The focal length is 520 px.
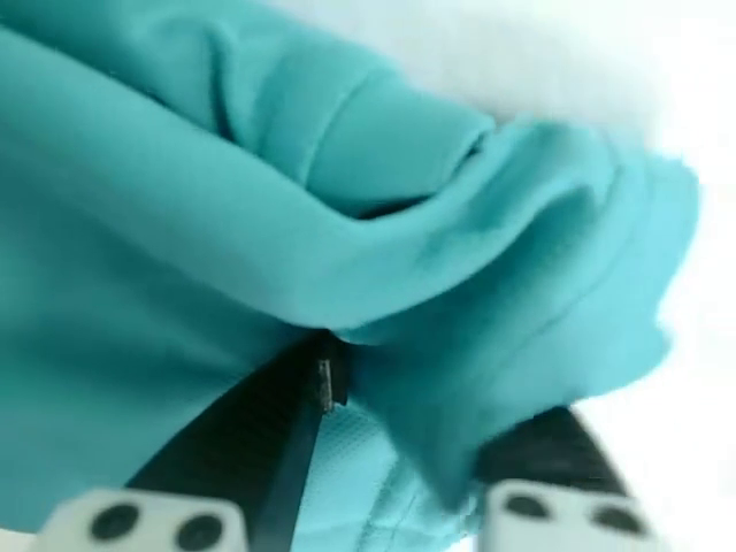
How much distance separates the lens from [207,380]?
12.9cm

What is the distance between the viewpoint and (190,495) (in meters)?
0.079

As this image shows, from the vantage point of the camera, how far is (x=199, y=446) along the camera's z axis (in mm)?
89

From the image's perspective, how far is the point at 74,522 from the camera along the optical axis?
0.069 metres

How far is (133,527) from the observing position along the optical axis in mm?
71

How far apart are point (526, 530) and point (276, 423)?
0.047m

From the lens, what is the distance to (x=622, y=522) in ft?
0.245

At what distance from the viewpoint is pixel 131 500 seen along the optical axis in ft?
0.242

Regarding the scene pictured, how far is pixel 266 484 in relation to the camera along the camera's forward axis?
0.082 metres

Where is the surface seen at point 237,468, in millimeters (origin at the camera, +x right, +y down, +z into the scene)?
(-23, 32, 85)

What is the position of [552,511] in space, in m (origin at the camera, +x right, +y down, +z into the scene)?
(0.025, 0.034, 0.075)

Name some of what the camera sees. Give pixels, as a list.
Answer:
- teal cloth [381, 217]
